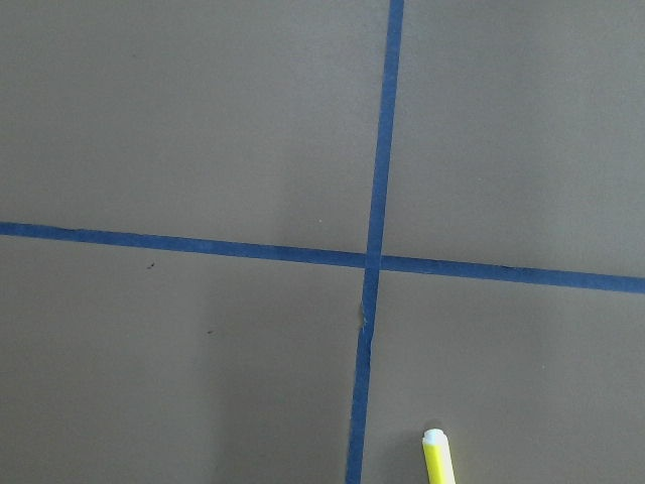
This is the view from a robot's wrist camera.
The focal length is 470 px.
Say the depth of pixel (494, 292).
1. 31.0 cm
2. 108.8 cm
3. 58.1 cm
1. 31.0 cm
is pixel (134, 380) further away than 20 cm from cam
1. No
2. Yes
2. Yes
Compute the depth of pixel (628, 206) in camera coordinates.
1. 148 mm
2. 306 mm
2. 306 mm
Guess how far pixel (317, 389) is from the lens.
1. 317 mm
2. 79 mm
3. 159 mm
1. 317 mm
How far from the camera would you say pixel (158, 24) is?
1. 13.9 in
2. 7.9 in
1. 13.9 in
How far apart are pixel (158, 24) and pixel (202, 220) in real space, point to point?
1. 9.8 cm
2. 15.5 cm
2. 15.5 cm
